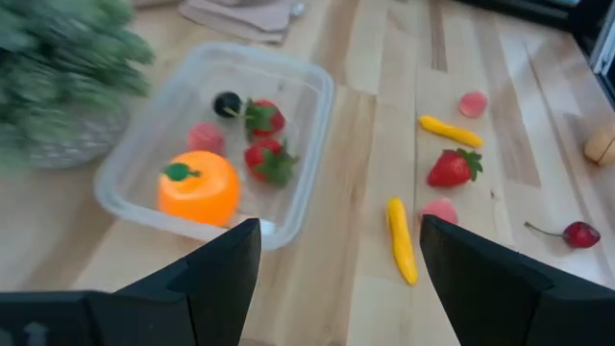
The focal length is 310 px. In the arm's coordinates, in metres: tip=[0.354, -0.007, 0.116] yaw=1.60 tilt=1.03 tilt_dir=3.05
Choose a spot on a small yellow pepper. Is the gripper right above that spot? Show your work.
Small yellow pepper: at (434, 125)
Spot straight below the gripper: (291, 319)
Gap right in the image ≈ 0.139 m
Gap up in the image ≈ 0.187 m
Image right, in the arm's axes = (cos(yaw), sin(yaw)) = (cos(1.60), sin(1.60)) = (-0.029, 1.000)
Image up, in the arm's axes = (-sin(yaw), cos(yaw)) = (-1.000, -0.029)
Move = gap right * image right + gap up * image up = 0.139 * (-0.029, 1.000) + 0.187 * (-1.000, -0.029) = (-0.191, 0.134) m
Target = tip + move = (0.354, -0.007) + (-0.191, 0.134) = (0.163, 0.127) m
Distance to move = sqrt((-0.191)^2 + 0.134^2) = 0.233 m
Lined up (within 0.02 m)? 0.233 >= 0.02, so no
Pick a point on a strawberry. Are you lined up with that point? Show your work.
Strawberry: at (457, 167)
Spot straight below the gripper: (291, 319)
Gap right in the image ≈ 0.135 m
Gap up in the image ≈ 0.118 m
Image right, in the arm's axes = (cos(yaw), sin(yaw)) = (cos(1.60), sin(1.60)) = (-0.029, 1.000)
Image up, in the arm's axes = (-sin(yaw), cos(yaw)) = (-1.000, -0.029)
Move = gap right * image right + gap up * image up = 0.135 * (-0.029, 1.000) + 0.118 * (-1.000, -0.029) = (-0.122, 0.132) m
Target = tip + move = (0.354, -0.007) + (-0.122, 0.132) = (0.232, 0.125) m
Distance to move = sqrt((-0.122)^2 + 0.132^2) = 0.180 m
Lined up (within 0.02 m)? 0.180 >= 0.02, so no
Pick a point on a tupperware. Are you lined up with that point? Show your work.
Tupperware: at (293, 86)
Spot straight below the gripper: (291, 319)
Gap right in the image ≈ -0.008 m
Gap up in the image ≈ 0.229 m
Image right, in the arm's axes = (cos(yaw), sin(yaw)) = (cos(1.60), sin(1.60)) = (-0.029, 1.000)
Image up, in the arm's axes = (-sin(yaw), cos(yaw)) = (-1.000, -0.029)
Move = gap right * image right + gap up * image up = -0.008 * (-0.029, 1.000) + 0.229 * (-1.000, -0.029) = (-0.229, -0.015) m
Target = tip + move = (0.354, -0.007) + (-0.229, -0.015) = (0.125, -0.022) m
Distance to move = sqrt((-0.229)^2 + (-0.015)^2) = 0.229 m
Lined up (within 0.02 m)? 0.229 >= 0.02, so no
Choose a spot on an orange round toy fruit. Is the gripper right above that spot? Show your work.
Orange round toy fruit: at (199, 178)
Spot straight below the gripper: (291, 319)
Gap right in the image ≈ -0.068 m
Gap up in the image ≈ 0.067 m
Image right, in the arm's axes = (cos(yaw), sin(yaw)) = (cos(1.60), sin(1.60)) = (-0.029, 1.000)
Image up, in the arm's axes = (-sin(yaw), cos(yaw)) = (-1.000, -0.029)
Move = gap right * image right + gap up * image up = -0.068 * (-0.029, 1.000) + 0.067 * (-1.000, -0.029) = (-0.065, -0.070) m
Target = tip + move = (0.354, -0.007) + (-0.065, -0.070) = (0.289, -0.077) m
Distance to move = sqrt((-0.065)^2 + (-0.070)^2) = 0.096 m
Lined up (within 0.02 m)? 0.096 >= 0.02, so no
